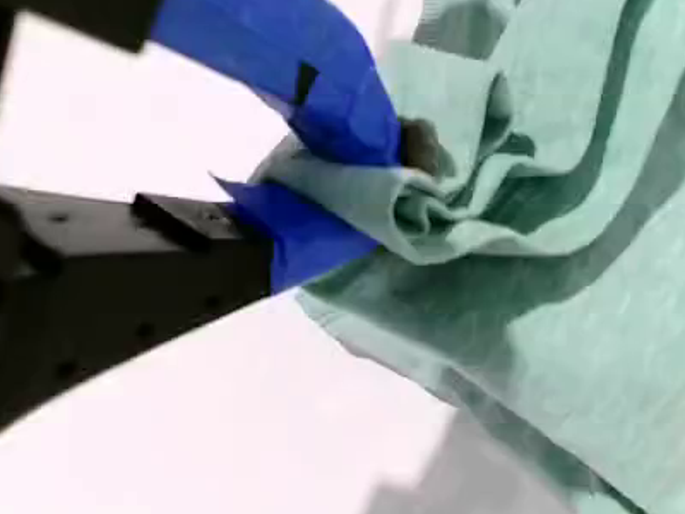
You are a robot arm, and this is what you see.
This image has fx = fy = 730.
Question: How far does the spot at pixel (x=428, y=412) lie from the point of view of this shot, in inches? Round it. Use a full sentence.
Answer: Measured from the camera, the spot at pixel (x=428, y=412) is 7 in away.

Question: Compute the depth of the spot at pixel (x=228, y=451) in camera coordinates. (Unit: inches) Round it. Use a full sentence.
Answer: From where the picture was taken, the spot at pixel (x=228, y=451) is about 9 in away.

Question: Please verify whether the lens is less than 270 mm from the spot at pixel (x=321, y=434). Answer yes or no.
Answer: Yes.

